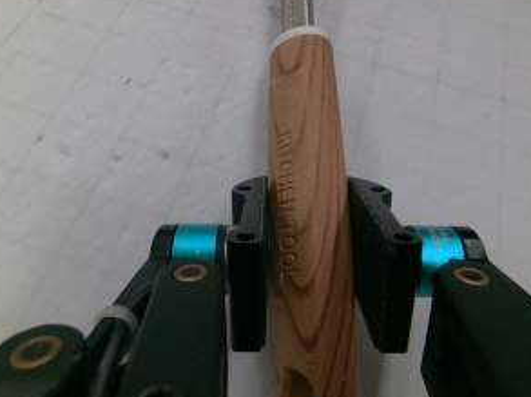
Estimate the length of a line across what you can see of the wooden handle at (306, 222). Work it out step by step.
Actual span ≈ 1.6 cm
Endpoints: (272, 224), (348, 221)
Span in the image = √((348 − 272)² + (224 − 221)²) = 76 px
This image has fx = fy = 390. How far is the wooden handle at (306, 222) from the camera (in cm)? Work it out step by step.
Depth = focal length × actual span ÷ span in the image = 390 × 1.6 ÷ 76 = 8.2 cm
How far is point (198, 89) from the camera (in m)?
0.13
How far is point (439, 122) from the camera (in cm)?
13.5
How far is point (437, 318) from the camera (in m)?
0.07
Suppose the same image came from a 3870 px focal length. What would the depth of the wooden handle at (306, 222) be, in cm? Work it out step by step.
Depth = focal length × actual span ÷ span in the image = 3870 × 1.6 ÷ 76 = 81.5 cm
